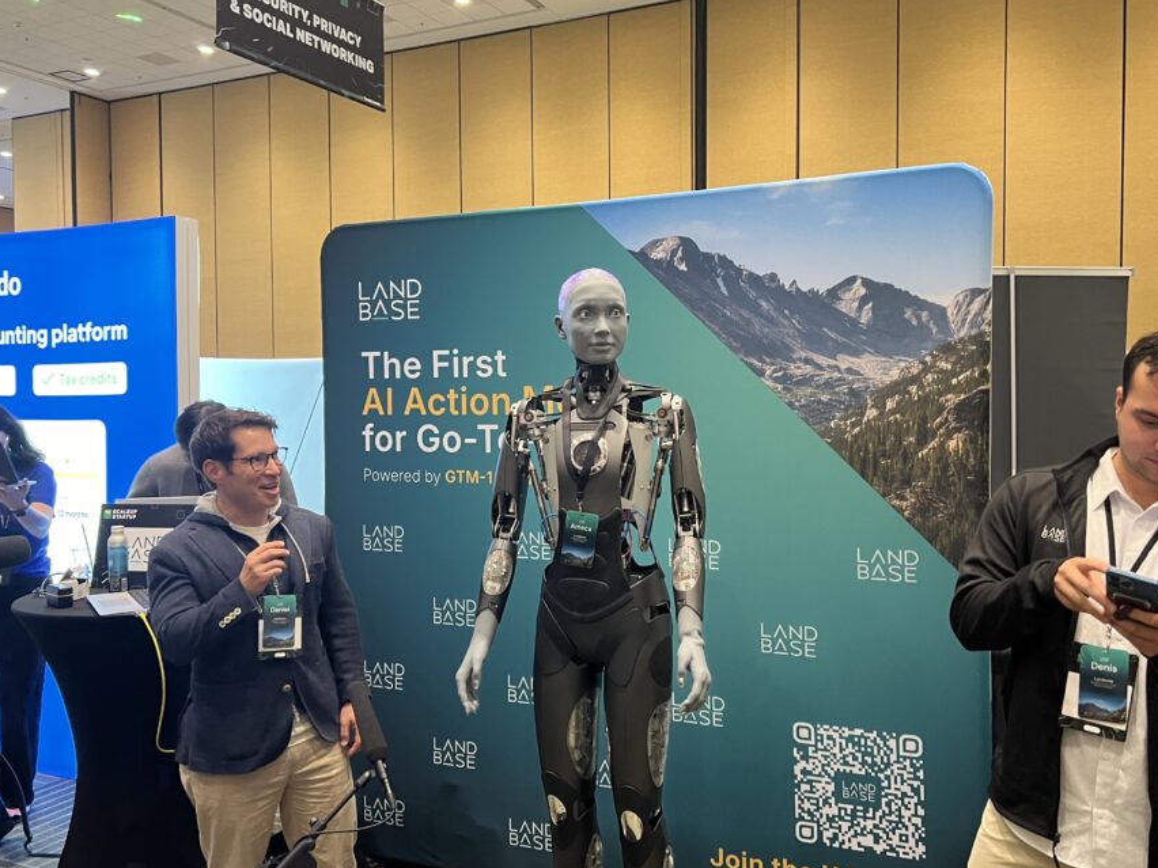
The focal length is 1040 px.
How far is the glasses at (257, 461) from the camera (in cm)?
264.8
